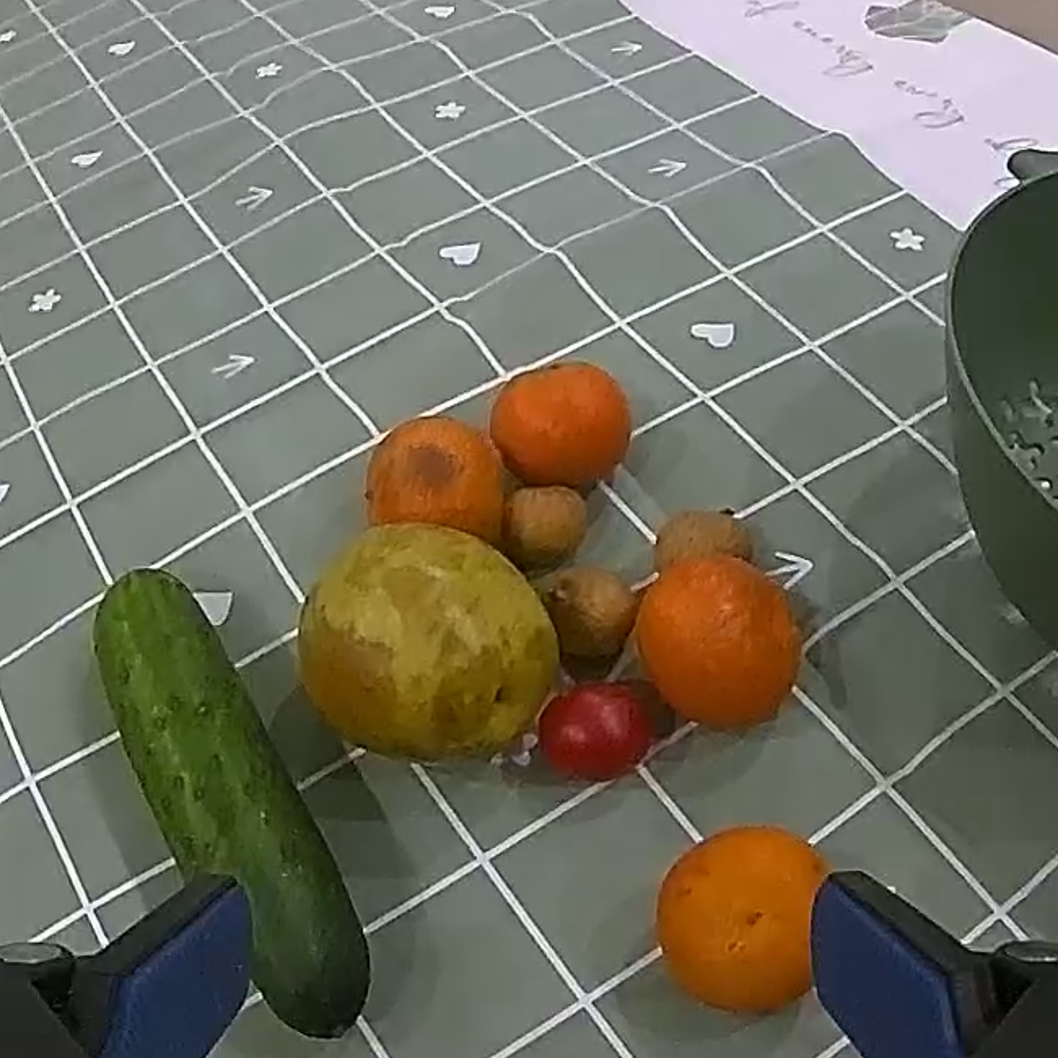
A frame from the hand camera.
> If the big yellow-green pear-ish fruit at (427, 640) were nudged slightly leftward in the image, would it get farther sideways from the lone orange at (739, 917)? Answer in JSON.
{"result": "yes"}
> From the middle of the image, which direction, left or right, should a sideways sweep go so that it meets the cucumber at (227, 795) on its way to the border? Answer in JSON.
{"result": "left"}
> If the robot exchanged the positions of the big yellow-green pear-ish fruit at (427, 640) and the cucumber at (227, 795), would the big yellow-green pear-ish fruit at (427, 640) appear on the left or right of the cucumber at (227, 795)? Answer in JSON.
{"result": "left"}
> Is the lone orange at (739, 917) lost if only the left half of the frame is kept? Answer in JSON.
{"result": "yes"}
